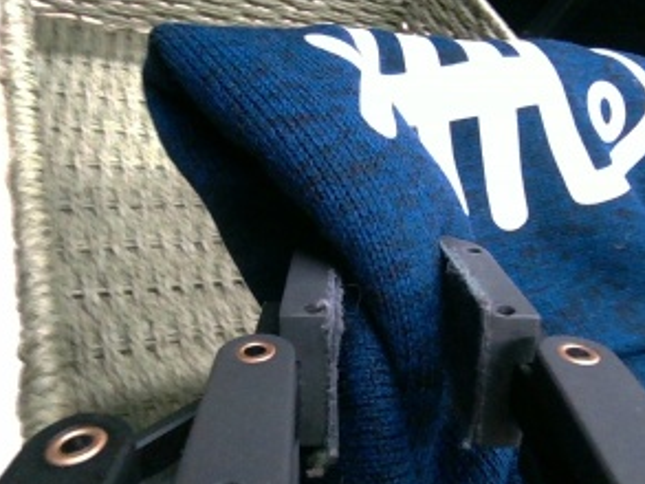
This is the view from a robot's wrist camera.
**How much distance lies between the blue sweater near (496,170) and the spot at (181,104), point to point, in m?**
approx. 0.09 metres

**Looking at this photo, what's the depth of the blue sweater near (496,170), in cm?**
approx. 14 centimetres

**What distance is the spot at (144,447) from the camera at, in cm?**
approx. 6 centimetres

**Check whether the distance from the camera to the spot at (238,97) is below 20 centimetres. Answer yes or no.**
yes

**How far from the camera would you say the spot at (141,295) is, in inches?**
approx. 9 inches

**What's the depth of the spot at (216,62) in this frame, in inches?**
approx. 3 inches

